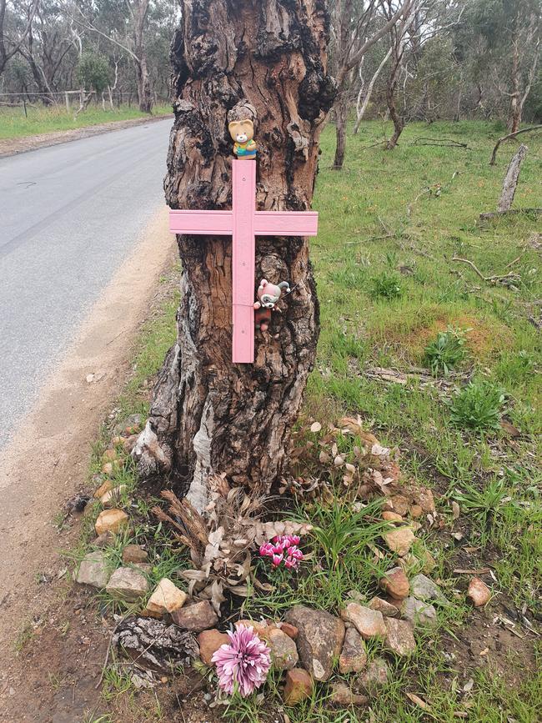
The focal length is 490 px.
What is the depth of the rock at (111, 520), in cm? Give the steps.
Edge pixels: (95, 522), (127, 522)
Physical span ≈ 15.9 cm
Span in pixels = 127 − 95 = 32 px
Distance = focal length × physical span ÷ span in pixels = 490 × 15.9 ÷ 32 = 243.5 cm
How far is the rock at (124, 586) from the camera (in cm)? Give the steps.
Edge pixels: (106, 585), (148, 585)
Physical span ≈ 18.1 cm
Span in pixels = 148 − 106 = 42 px
Distance = focal length × physical span ÷ span in pixels = 490 × 18.1 ÷ 42 = 211.2 cm
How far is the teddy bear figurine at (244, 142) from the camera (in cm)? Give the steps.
Edge pixels: (240, 120), (245, 160)
Physical span ≈ 14.3 cm
Span in pixels = √((245 − 240)² + (160 − 120)²) = 40 px
Distance = focal length × physical span ÷ span in pixels = 490 × 14.3 ÷ 40 = 175.2 cm
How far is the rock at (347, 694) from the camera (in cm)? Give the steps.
Edge pixels: (330, 693), (367, 700)
Physical span ≈ 13.8 cm
Span in pixels = √((367 − 330)² + (700 − 693)²) = 38 px
Distance = focal length × physical span ÷ span in pixels = 490 × 13.8 ÷ 38 = 177.9 cm
